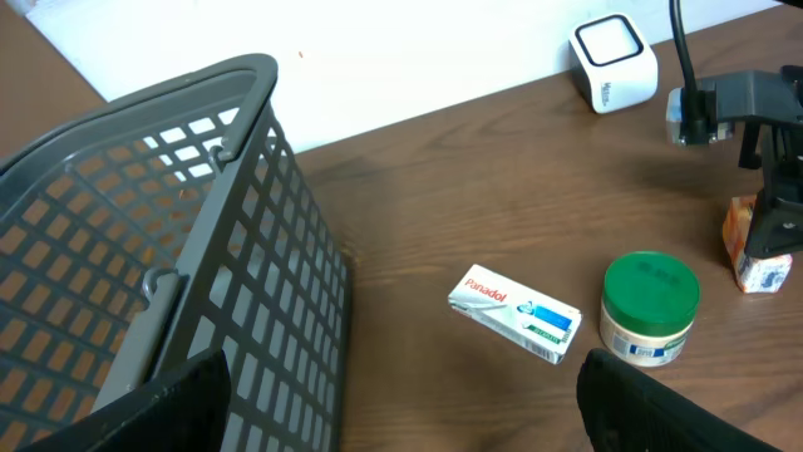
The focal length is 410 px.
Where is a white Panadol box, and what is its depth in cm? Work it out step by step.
Pixel: (515, 309)
Edge pixels: (459, 283), (571, 339)
Size in pixels = sqrt((571 - 459)**2 + (339 - 283)**2) = 125 px
Real size ~ 11.9 cm
Distance from the camera = focal length * real size / size in pixels = 410 * 11.9 / 125 = 39.0 cm
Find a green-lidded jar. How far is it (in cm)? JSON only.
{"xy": [650, 293], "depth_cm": 30.8}
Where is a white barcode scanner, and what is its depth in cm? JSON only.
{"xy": [615, 63], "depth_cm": 54.0}
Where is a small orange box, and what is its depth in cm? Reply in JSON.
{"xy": [759, 274], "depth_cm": 34.4}
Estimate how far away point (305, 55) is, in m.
0.640
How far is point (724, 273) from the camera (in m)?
0.384
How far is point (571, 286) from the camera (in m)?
0.423
